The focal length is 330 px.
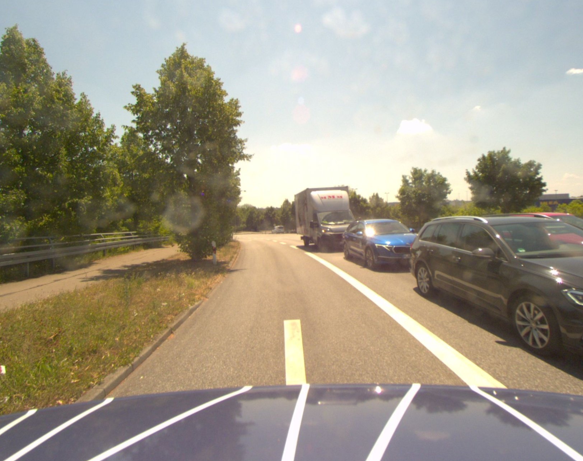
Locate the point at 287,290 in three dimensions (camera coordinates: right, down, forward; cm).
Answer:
(-7, 144, 802)

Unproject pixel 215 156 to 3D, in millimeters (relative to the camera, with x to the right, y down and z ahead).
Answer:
(-2866, -2837, 12591)

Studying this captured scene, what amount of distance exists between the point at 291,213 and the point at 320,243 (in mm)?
60899

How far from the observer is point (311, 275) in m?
9.94

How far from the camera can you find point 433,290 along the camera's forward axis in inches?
214

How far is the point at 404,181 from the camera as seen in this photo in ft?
146

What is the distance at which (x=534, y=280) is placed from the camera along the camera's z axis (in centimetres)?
340

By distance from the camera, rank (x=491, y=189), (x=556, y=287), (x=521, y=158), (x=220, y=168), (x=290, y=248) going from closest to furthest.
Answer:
(x=556, y=287)
(x=220, y=168)
(x=290, y=248)
(x=521, y=158)
(x=491, y=189)

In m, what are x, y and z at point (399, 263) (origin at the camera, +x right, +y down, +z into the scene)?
(3.04, 0.92, 8.95)

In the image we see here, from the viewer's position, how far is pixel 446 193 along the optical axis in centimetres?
4102

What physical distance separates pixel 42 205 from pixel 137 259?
17.1 feet

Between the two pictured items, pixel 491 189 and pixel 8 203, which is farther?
pixel 491 189

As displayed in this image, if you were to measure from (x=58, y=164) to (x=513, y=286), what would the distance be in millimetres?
15032

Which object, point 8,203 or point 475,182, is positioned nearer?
point 8,203

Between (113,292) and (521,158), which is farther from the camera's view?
(521,158)

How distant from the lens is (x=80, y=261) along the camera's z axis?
13512 mm

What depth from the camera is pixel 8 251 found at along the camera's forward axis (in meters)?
9.79

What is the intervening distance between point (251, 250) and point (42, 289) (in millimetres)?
12811

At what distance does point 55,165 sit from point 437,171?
133 ft

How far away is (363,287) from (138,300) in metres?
4.90

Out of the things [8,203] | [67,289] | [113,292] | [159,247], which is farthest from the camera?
[159,247]

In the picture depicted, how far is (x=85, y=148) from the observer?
13255mm

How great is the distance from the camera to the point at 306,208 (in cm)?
1794
